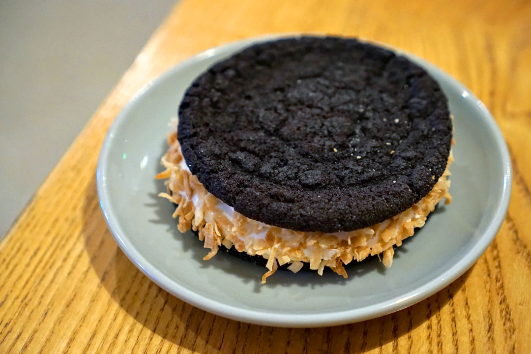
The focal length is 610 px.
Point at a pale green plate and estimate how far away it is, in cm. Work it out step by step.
Position in the image: (301, 287)
Endpoints: (103, 208), (495, 230)
Size in pixels = √((495 - 103)² + (230 - 208)²) = 393 px
Real size ≈ 15.3 cm
Distance = focal length · real size / size in pixels = 610 · 15.3 / 393 = 23.7 cm
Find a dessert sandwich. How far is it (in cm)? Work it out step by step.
Position in the image: (309, 153)
Endpoints: (157, 177), (452, 134)
Size in pixels = √((452 - 157)² + (177 - 134)²) = 298 px
Real size ≈ 11.8 cm
Distance = focal length · real size / size in pixels = 610 · 11.8 / 298 = 24.2 cm
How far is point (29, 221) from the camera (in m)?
0.261
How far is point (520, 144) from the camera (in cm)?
29.5
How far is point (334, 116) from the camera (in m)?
0.255
